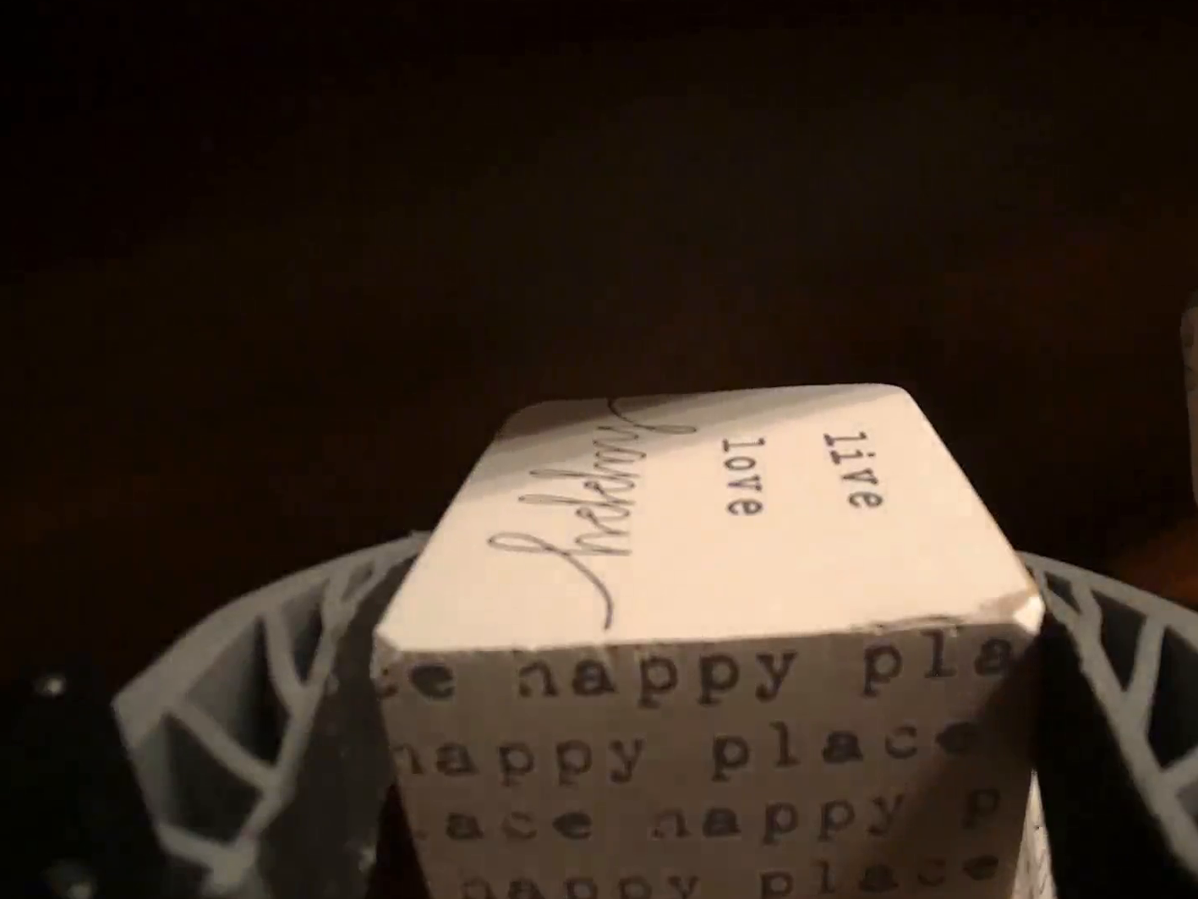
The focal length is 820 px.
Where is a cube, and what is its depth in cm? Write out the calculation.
Position in the image: (700, 731)
Edges: (395, 769), (1026, 736)
Size in the image = sqrt((1026 - 395)^2 + (769 - 736)^2) = 632 px
True size: about 7.0 cm
Depth = focal length * true size / size in the image = 820 * 7.0 / 632 = 9.1 cm
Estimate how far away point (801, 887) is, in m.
0.093
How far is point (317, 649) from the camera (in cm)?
8.5
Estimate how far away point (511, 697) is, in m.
0.084
